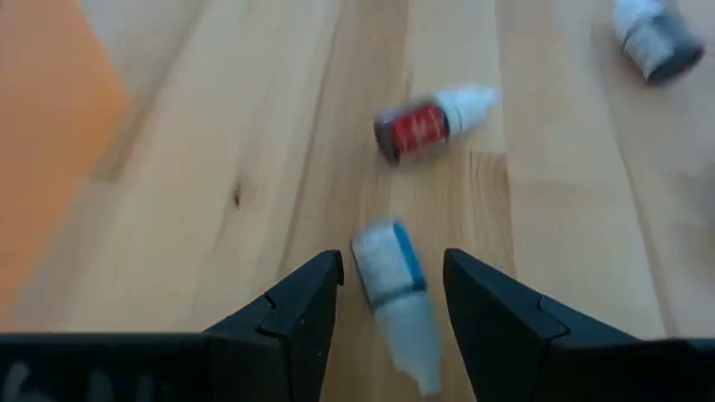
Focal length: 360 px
distance left right from fingers to the white cap located at (465, 102)? No need to be exact. right 3 centimeters
tcp to the white cap located at (465, 102) along the approach axis, how far
No need to be exact. about 4 centimeters
